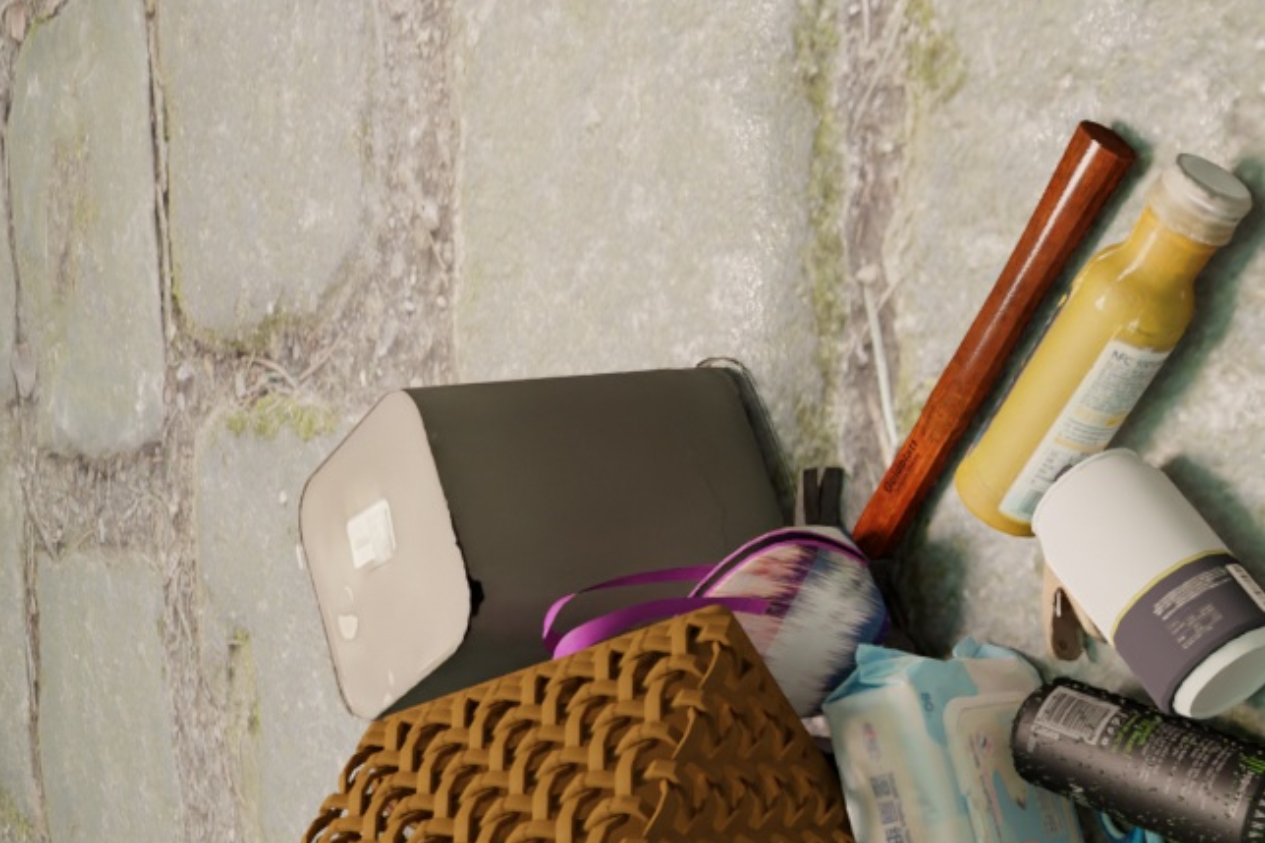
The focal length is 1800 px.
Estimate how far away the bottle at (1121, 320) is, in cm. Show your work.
Edge pixels: (1223, 167), (986, 523)
Physical span ≈ 19.2 cm
Apparent span = √((1223 - 986)² + (523 - 167)²) = 428 px
Distance from the camera = focal length × physical span / apparent span = 1800 × 19.2 / 428 = 80.7 cm
